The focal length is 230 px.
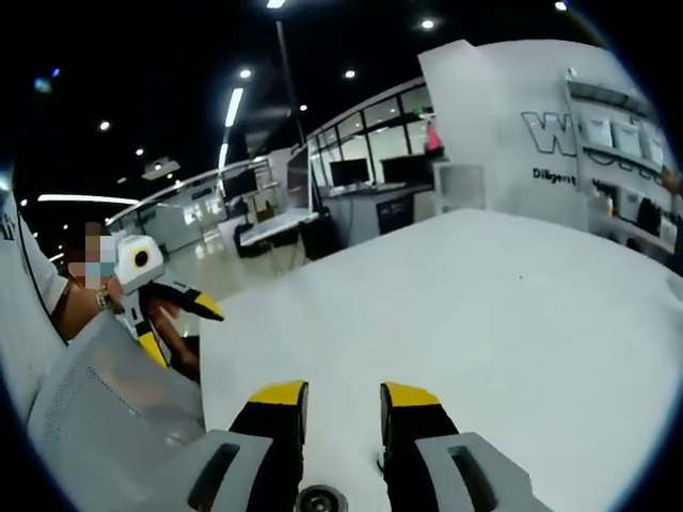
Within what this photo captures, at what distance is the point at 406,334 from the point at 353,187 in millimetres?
2707

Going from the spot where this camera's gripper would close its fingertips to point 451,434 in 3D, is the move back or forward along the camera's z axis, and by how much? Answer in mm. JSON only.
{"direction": "back", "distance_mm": 69}

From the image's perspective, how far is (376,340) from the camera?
0.307 metres

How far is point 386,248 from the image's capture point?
2.095 ft

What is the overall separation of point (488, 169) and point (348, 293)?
2.248 m

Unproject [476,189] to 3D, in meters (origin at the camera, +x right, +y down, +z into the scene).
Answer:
(1.027, -0.652, 1.447)

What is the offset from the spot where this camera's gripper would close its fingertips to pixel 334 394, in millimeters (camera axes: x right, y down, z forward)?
(-15, 79, 111)

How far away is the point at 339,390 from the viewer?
0.784ft

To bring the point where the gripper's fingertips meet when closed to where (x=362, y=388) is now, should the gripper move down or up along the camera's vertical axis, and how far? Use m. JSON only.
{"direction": "down", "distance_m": 0.072}

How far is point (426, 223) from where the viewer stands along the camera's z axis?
32.15 inches

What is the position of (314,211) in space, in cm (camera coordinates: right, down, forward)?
(-9.8, -20.3, 72.2)

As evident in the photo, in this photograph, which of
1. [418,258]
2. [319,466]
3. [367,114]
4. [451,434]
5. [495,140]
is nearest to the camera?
[451,434]

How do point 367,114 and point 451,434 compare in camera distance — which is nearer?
point 451,434

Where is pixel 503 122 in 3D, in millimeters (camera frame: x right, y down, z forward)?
(1546, -1471, 1403)

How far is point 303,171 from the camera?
2.290 feet

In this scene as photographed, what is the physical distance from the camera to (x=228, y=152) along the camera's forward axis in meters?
4.272

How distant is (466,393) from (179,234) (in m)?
5.923

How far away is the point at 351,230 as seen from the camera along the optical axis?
2427 millimetres

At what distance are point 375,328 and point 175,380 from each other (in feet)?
1.038

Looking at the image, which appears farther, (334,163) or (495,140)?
(334,163)

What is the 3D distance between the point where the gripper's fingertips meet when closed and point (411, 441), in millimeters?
71

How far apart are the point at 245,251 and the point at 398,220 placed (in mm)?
2715

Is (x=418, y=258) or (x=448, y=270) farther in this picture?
(x=418, y=258)

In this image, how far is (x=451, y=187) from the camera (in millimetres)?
1579

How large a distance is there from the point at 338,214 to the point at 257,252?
195.8cm

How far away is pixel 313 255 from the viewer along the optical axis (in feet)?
9.429

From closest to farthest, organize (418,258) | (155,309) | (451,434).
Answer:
1. (451,434)
2. (155,309)
3. (418,258)
